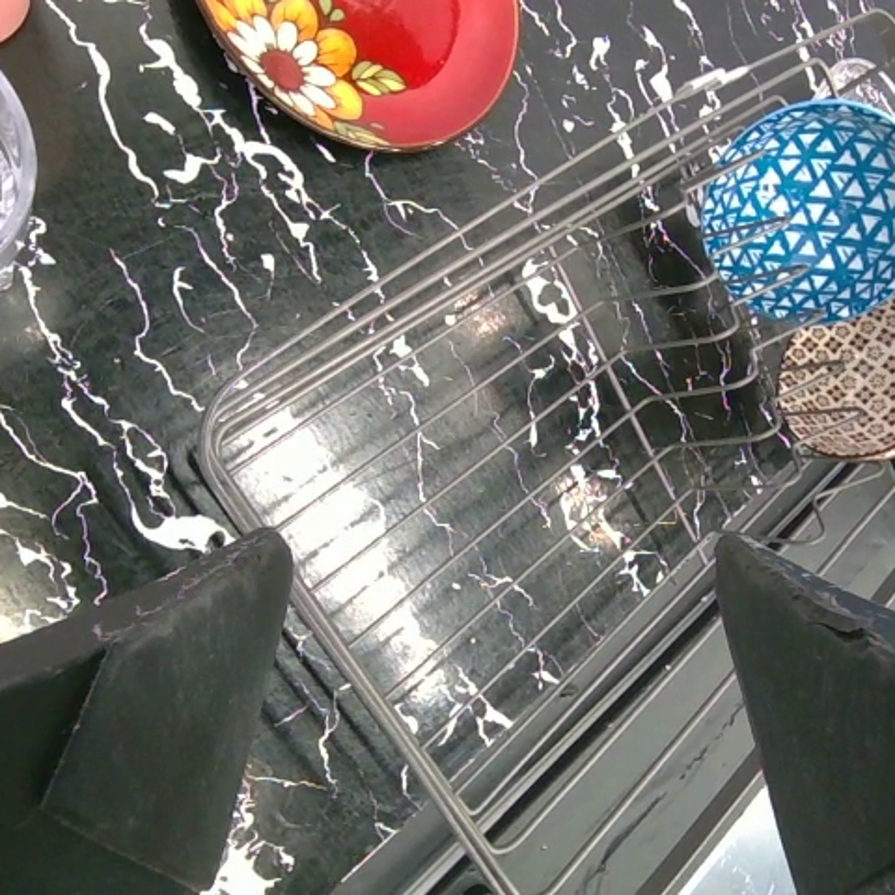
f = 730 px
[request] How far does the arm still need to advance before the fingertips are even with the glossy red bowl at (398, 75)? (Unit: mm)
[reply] 279 mm.
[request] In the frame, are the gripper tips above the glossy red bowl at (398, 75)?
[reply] Nope.
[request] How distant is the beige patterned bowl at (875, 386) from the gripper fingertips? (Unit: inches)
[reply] 13.8 in.
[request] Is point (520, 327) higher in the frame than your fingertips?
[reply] Yep.
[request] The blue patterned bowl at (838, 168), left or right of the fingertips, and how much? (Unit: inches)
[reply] Right by 6.5 in.
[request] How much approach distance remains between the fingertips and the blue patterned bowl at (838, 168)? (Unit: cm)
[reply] 26.9 cm.
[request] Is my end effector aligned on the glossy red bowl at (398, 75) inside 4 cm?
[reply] Nope.
